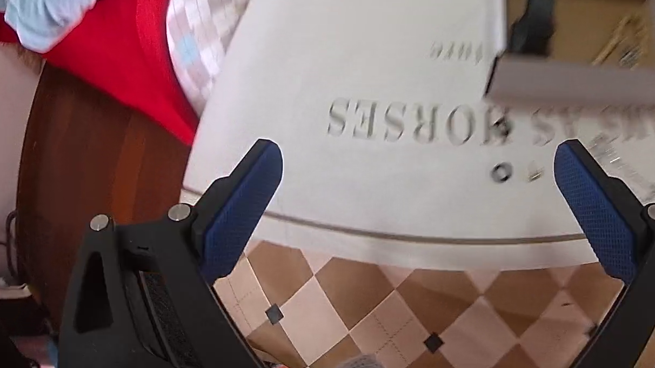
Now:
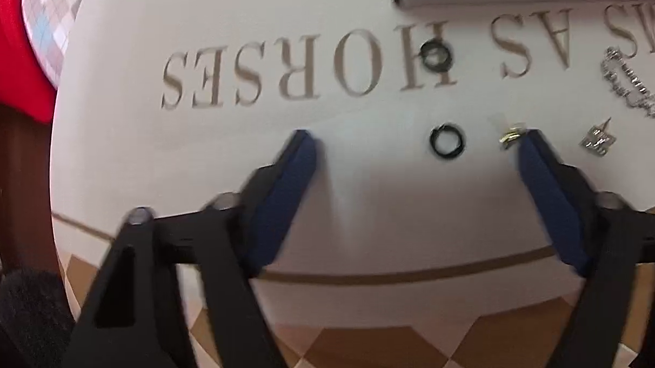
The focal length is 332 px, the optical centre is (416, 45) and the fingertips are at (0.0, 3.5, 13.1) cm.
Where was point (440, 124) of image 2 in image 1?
[499, 163]
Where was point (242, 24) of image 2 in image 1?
[386, 87]
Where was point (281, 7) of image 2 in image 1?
[414, 83]
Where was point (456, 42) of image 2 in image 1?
[515, 120]
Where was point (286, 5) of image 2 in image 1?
[419, 84]
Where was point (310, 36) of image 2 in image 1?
[435, 105]
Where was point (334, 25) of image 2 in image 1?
[449, 102]
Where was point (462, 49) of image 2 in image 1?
[517, 124]
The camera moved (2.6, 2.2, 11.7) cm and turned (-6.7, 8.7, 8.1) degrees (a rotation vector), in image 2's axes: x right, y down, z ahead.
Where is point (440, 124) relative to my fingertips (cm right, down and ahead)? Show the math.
Same point in image 1: (499, 163)
Lens distortion: too large to triangulate
Depth by eye ≈ 12.6 cm
Right of the camera = (x - centre x) * depth / focal length = (440 - 416) * 12.6 / 332 = 0.9 cm
Down from the camera = (y - centre y) * depth / focal length = (124 - 45) * 12.6 / 332 = 3.0 cm
From the fingertips = (right, down, depth) - fingertips = (0.9, 3.0, 12.6) - (0.0, 3.5, 13.1) = (0.9, -0.5, -0.5) cm
Between the fingers? yes
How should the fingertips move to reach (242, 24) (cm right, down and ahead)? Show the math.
Same point in image 1: (386, 87)
Lens distortion: too large to triangulate
Depth by eye ≈ 14.3 cm
Right of the camera ≈ -8.3 cm
Down from the camera ≈ -1.0 cm
From the fingertips = (right, down, depth) - fingertips = (-8.3, -1.0, 14.3) - (0.0, 3.5, 13.1) = (-8.3, -4.5, 1.2) cm
Between the fingers? no
